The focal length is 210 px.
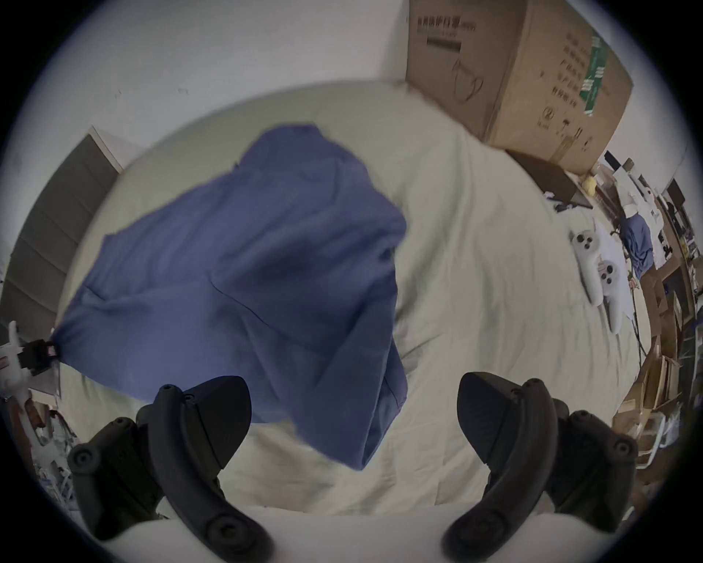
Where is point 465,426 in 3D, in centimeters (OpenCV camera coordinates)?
(6.3, 7.9, 8.6)

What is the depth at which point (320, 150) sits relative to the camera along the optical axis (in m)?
0.30

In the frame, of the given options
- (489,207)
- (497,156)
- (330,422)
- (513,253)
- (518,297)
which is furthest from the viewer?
(497,156)

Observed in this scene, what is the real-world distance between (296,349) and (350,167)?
254 mm

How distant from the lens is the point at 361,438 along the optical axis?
144 mm

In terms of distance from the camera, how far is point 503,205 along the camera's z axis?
9.79 inches

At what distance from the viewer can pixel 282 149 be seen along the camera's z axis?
313 mm

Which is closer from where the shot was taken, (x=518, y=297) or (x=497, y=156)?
(x=518, y=297)

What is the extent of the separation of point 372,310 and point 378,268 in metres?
0.04

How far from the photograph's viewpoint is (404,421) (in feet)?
0.49

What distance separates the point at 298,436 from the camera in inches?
5.71

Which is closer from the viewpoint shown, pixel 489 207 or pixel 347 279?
pixel 347 279

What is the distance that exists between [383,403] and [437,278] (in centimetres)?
13.1

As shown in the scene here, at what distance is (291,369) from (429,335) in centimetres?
13.4

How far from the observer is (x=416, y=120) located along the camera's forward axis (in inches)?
14.29

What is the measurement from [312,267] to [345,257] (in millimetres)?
35

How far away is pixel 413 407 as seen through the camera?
154 millimetres

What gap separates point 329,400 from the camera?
154mm

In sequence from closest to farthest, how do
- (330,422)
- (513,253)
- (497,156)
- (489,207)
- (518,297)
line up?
(330,422)
(518,297)
(513,253)
(489,207)
(497,156)

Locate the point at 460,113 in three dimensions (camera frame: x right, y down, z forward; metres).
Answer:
(0.280, -0.432, 0.369)

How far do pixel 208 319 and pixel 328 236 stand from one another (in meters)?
0.16

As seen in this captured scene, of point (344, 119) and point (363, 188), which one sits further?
point (344, 119)

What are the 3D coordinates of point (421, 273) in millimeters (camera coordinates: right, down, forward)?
(72, -8, 204)
